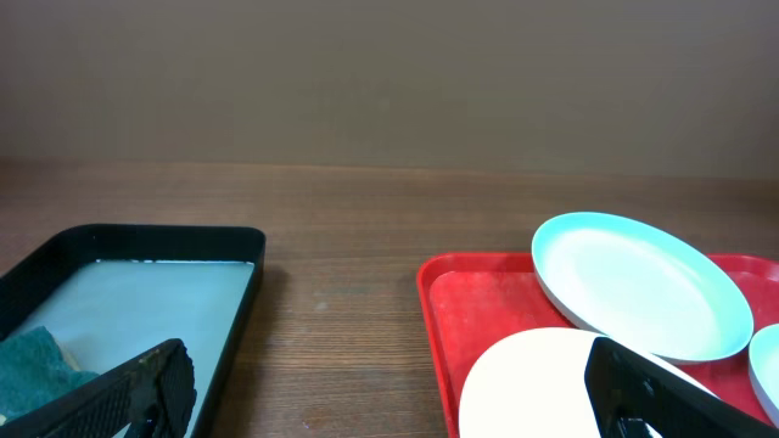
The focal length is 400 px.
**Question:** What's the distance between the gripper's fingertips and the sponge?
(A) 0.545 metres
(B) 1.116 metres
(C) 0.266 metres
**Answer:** C

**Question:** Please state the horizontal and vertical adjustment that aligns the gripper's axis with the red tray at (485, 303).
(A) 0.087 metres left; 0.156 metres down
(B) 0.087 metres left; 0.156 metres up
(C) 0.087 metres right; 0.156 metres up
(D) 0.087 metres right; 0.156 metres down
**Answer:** D

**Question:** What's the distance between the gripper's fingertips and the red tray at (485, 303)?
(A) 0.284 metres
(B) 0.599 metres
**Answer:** A

